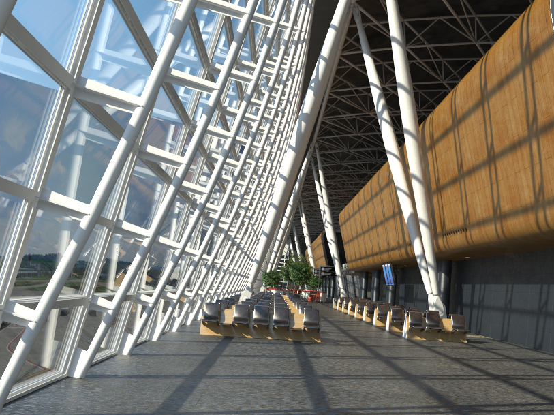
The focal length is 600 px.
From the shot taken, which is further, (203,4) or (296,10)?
(296,10)

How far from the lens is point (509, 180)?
639 inches

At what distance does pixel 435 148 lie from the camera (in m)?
22.2

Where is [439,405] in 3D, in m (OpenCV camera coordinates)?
(2.19, 2.64, 7.88)

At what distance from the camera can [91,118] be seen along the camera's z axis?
6654 millimetres

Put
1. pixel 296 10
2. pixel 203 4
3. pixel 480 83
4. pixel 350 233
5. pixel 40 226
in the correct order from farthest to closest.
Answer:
pixel 350 233 → pixel 480 83 → pixel 296 10 → pixel 203 4 → pixel 40 226

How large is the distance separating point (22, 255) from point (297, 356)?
305 inches

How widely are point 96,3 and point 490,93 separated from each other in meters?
13.1

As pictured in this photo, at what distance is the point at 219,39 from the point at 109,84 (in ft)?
18.0

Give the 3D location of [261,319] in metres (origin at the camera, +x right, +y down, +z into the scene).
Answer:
(-0.42, 3.01, 15.92)

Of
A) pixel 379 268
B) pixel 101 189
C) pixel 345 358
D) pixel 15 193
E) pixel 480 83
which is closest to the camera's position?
pixel 15 193

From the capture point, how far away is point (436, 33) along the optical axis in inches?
1545

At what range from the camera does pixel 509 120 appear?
15730mm

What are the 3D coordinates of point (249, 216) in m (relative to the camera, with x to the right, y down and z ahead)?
(-0.99, 0.33, 21.90)

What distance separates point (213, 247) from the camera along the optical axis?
21133 mm

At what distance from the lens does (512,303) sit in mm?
20538

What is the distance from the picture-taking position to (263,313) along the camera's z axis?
16.0m

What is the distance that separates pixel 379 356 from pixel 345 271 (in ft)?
153

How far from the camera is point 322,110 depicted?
151 ft

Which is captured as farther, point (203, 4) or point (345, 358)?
point (345, 358)

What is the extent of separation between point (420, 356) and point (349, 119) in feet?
149

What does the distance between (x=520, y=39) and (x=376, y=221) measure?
2165 centimetres

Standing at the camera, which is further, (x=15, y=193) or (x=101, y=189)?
(x=101, y=189)
